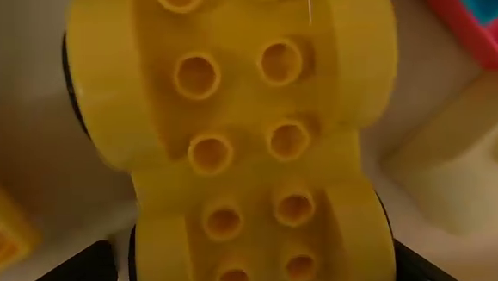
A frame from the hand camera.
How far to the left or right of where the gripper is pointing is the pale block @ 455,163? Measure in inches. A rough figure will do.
2 to the right
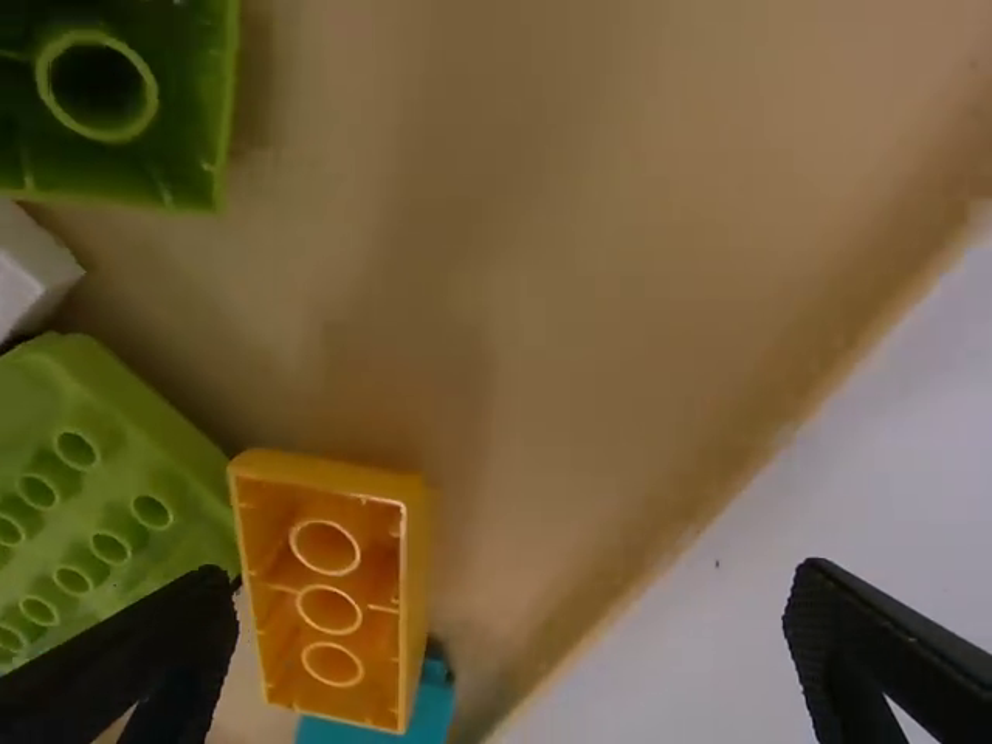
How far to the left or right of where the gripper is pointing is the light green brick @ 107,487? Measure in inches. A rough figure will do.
3 to the left
